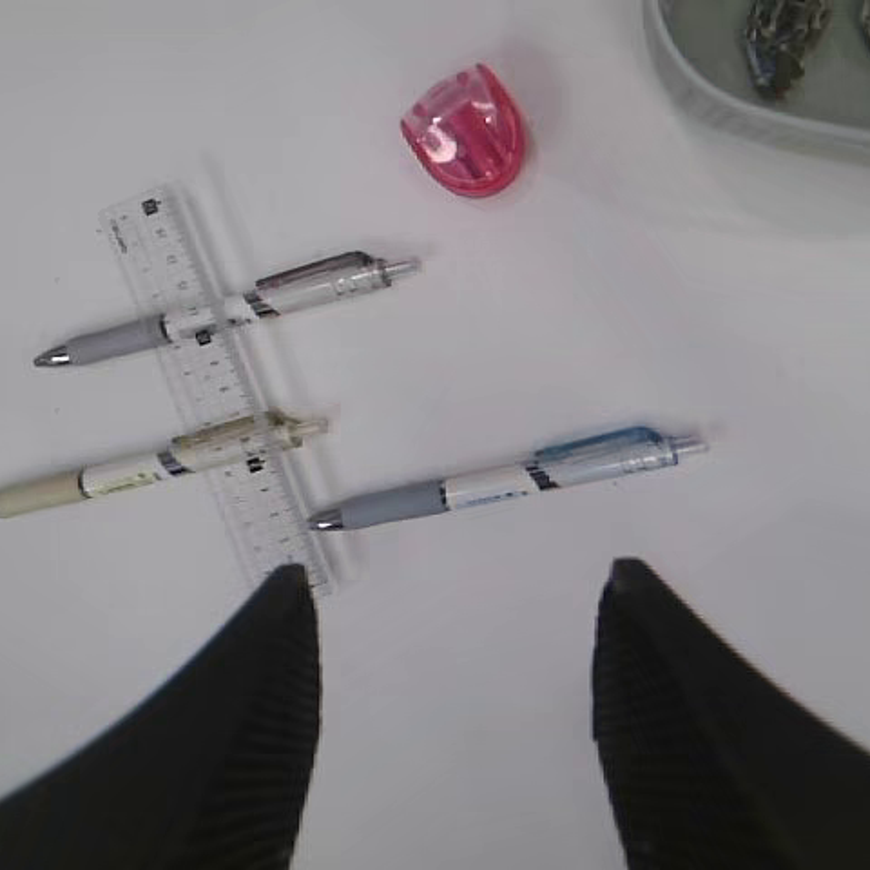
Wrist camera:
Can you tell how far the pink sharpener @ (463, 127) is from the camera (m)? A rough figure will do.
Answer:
0.30 meters.
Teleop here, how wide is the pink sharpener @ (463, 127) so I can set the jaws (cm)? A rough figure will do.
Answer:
4 centimeters.
